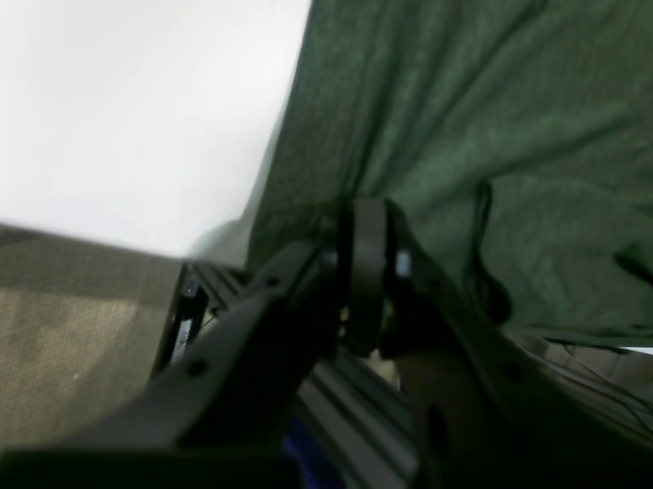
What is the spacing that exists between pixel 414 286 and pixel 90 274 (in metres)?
0.824

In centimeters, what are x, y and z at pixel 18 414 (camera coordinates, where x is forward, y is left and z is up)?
(74.6, 58.1, -32.3)

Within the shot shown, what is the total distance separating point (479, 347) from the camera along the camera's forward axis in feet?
0.216

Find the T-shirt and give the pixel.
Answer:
[533, 156]

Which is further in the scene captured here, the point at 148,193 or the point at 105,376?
the point at 105,376

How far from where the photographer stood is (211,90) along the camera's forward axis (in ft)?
0.366

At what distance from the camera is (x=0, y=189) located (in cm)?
9.6

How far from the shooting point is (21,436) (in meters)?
0.753

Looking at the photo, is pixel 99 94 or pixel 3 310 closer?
pixel 99 94

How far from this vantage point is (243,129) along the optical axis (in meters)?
0.117

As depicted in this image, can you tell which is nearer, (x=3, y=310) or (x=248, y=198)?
(x=248, y=198)

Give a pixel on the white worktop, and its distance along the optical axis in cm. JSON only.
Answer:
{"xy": [90, 102], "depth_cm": 10.0}

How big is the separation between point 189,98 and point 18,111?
3.9 centimetres

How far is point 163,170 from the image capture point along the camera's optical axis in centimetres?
11.0

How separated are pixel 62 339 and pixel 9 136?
2.681 feet

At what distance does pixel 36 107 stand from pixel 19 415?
90.1cm

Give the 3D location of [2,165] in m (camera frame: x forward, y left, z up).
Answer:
(0.095, 0.077, 0.019)

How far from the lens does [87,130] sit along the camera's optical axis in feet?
0.332

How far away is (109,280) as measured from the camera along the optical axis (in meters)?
0.775
